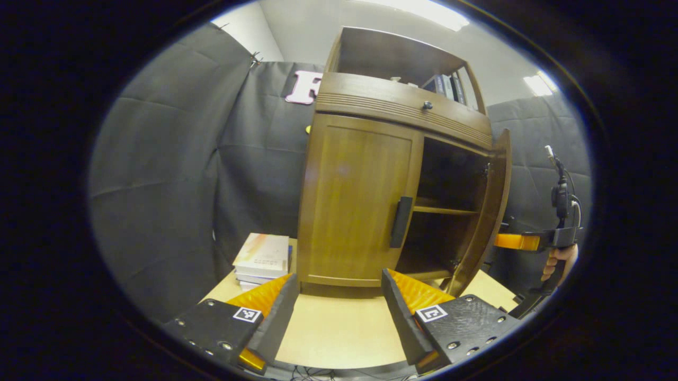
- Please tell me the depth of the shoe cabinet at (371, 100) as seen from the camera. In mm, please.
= 359
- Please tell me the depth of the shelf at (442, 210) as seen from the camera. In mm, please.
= 426
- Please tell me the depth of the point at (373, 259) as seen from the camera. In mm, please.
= 441
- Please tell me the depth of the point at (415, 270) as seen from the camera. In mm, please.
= 526
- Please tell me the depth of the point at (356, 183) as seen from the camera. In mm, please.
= 401
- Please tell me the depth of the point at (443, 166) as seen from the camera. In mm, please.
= 705
